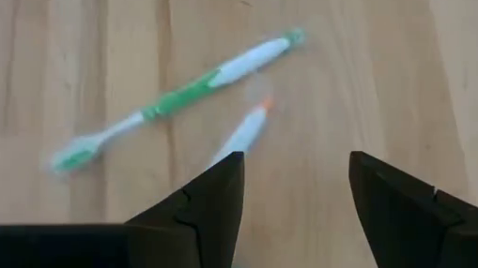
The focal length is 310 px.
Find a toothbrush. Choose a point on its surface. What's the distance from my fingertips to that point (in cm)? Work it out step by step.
Where the fingertips would meet: pixel (296, 163), depth ≈ 10.9 cm
Toothbrush: pixel (83, 150), depth ≈ 20.6 cm
Ahead = object depth − fingertip depth = 20.6 − 10.9 = 9.7 cm
Right of the fingertips ≈ -13.6 cm
Down from the fingertips ≈ 0.8 cm
Distance = √(ahead² + right² + down²) = √(9.7² + (-13.6)² + 0.8²) = 16.7 cm
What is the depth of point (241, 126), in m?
0.202
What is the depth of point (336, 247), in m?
0.187
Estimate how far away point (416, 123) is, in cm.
19.8
